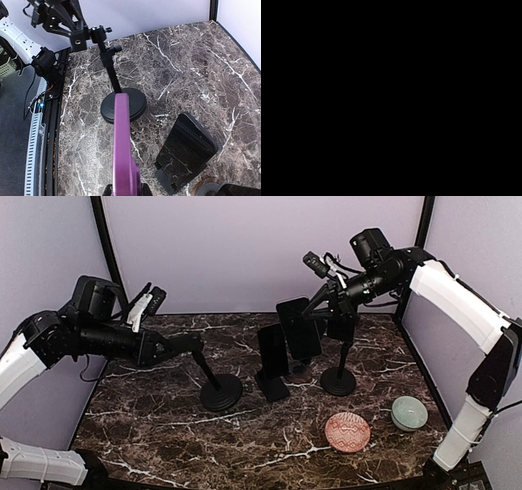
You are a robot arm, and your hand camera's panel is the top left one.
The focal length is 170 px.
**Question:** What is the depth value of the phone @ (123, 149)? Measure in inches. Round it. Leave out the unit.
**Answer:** 3

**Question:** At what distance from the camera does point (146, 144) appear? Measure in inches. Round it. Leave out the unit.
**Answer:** 17

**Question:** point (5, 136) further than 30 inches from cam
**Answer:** No.

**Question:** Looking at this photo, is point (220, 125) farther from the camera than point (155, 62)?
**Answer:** No.

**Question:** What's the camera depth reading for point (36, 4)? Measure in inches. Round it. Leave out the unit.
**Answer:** 10

